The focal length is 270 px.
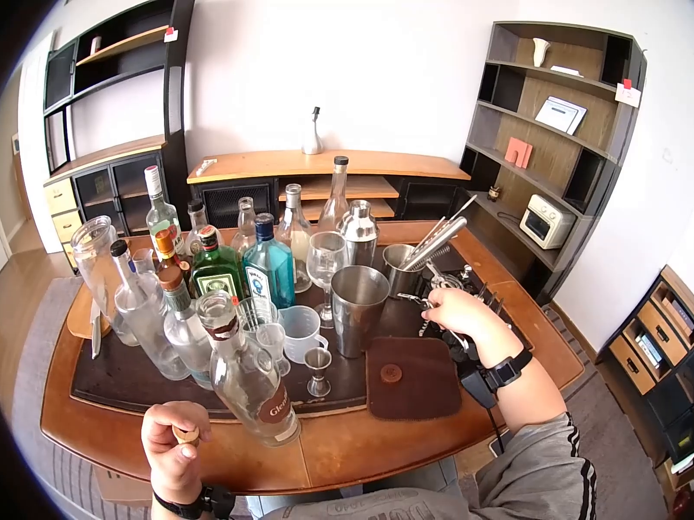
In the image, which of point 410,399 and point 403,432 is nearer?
point 403,432

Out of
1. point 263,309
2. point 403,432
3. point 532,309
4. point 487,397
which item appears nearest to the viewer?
point 487,397

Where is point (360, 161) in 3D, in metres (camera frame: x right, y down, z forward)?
(0.081, -0.637, 1.639)

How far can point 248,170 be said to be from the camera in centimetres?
134.7

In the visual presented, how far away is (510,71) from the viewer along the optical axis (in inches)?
52.42

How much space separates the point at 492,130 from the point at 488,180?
0.46 m

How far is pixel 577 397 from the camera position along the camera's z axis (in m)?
1.11

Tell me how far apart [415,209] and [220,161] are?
1317mm

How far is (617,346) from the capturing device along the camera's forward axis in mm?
982

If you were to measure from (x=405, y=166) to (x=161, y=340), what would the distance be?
1.61m

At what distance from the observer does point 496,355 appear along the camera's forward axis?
12.77 inches

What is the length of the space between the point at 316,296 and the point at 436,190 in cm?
141.4

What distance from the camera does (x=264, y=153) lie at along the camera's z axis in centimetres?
156.2

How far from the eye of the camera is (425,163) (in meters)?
1.61

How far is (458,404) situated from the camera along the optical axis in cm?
40.9

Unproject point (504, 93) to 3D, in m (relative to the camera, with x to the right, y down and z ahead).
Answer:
(1.173, -1.294, 1.493)

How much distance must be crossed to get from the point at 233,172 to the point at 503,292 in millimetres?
1388

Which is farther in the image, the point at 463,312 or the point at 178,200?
the point at 178,200

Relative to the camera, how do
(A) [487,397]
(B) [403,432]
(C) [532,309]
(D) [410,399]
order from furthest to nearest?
(C) [532,309], (D) [410,399], (B) [403,432], (A) [487,397]

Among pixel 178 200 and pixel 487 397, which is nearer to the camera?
pixel 487 397

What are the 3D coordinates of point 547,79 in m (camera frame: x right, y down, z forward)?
(1.338, -1.262, 1.122)

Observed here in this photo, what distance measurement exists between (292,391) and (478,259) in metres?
0.67

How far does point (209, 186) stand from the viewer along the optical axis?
1316mm
